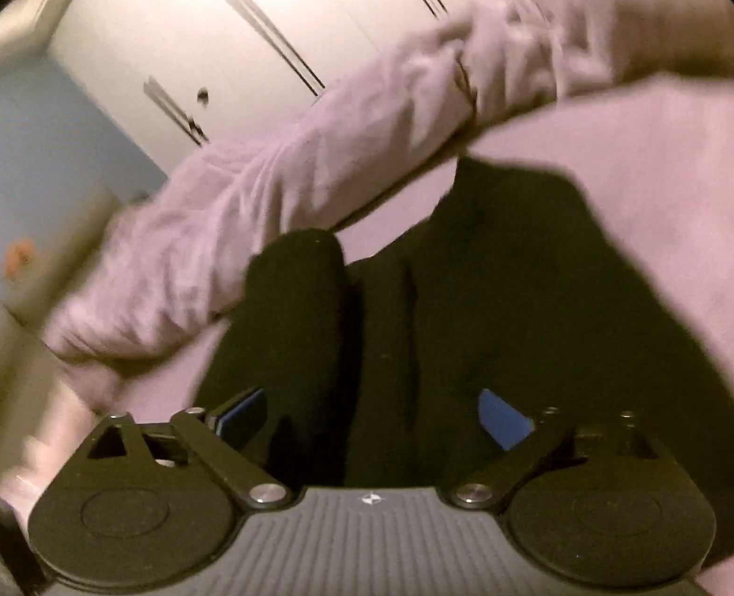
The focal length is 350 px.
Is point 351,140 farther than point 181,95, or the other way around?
point 181,95

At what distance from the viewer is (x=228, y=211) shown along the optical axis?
0.453m

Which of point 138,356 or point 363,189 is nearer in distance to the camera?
point 363,189

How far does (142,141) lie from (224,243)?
226.5 centimetres

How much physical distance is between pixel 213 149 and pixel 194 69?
4.595ft

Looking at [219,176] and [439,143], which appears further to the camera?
[219,176]

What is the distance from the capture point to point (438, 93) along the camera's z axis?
343 mm

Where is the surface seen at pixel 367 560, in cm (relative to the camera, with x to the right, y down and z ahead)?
(0.0, 3.8, 4.1)

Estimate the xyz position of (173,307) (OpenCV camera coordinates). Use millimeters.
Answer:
(-315, 13, 509)

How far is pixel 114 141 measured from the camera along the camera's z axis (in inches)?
69.26

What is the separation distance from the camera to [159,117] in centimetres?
180.2

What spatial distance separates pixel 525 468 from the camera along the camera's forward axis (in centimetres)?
6.2

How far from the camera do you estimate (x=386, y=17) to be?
1388 mm

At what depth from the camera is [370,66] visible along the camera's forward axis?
372mm

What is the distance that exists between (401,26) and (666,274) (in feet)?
6.236

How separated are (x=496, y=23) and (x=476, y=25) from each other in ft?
0.092

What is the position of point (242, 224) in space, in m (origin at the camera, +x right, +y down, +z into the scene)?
(-0.167, -0.100, 0.445)

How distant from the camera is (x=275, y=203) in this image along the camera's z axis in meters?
0.421

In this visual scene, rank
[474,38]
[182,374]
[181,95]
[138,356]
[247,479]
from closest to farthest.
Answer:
[247,479] → [474,38] → [182,374] → [138,356] → [181,95]

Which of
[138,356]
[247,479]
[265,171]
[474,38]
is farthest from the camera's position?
[138,356]

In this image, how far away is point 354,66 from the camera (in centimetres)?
160.8

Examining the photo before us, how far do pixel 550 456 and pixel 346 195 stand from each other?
0.386 meters

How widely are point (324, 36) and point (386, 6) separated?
375mm
